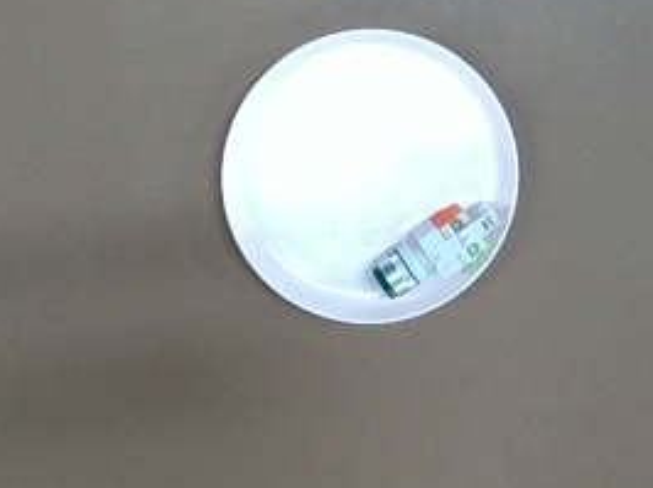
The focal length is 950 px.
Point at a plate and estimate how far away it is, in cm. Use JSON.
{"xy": [369, 128], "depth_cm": 59.9}
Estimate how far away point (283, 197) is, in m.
0.605
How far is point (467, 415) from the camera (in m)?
0.627
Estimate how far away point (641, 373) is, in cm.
62.0
